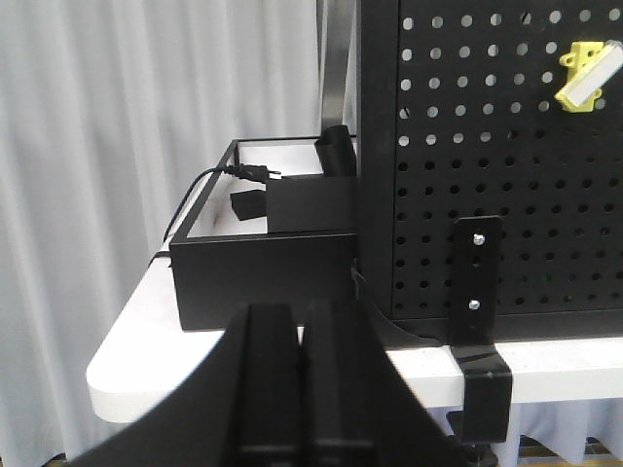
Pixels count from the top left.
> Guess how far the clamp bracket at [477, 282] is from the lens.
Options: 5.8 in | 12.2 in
12.2 in
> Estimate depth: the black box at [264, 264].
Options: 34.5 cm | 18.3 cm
34.5 cm
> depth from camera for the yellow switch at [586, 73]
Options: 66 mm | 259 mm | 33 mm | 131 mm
259 mm
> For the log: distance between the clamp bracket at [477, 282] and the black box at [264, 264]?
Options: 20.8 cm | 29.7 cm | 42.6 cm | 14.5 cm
14.5 cm
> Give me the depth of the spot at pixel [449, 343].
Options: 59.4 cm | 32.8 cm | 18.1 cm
32.8 cm
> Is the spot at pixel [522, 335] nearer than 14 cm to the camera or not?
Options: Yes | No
No
